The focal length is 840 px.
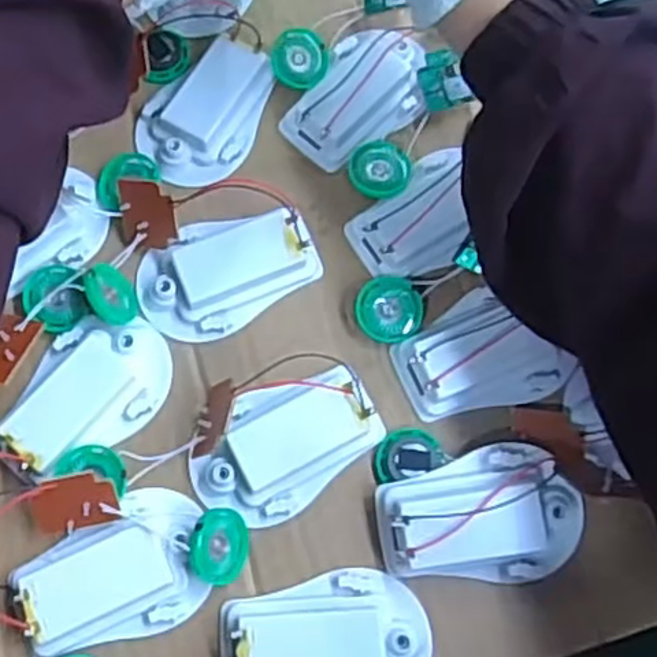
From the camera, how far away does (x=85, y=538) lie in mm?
334

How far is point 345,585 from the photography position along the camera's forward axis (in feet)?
1.115

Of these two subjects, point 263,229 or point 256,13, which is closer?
point 263,229

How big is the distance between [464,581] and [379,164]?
18.3 centimetres

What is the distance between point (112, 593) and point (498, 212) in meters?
0.206

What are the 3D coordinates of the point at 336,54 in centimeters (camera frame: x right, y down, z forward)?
(0.4, -13.4, 40.2)

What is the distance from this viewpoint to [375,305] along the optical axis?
1.206 ft

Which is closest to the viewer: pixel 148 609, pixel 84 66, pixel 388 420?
pixel 84 66

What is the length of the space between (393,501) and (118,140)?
0.695 ft

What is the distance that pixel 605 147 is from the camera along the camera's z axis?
275 millimetres

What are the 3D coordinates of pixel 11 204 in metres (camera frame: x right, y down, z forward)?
(-0.097, -0.038, 0.251)

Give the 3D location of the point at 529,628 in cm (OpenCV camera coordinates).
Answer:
(7.9, 11.9, 34.6)

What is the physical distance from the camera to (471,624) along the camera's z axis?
34.4 cm

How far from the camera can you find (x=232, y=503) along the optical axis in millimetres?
347

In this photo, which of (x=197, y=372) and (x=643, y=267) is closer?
(x=643, y=267)

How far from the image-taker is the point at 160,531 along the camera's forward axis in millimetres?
331

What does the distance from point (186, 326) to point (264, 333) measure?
3.5cm

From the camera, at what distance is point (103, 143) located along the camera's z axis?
0.395 m

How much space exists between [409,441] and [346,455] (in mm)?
28

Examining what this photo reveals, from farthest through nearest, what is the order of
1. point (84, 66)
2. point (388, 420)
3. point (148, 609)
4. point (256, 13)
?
point (256, 13), point (388, 420), point (148, 609), point (84, 66)

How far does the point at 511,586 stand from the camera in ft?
1.135

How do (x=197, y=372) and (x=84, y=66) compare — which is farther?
(x=197, y=372)

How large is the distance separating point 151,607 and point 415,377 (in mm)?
141
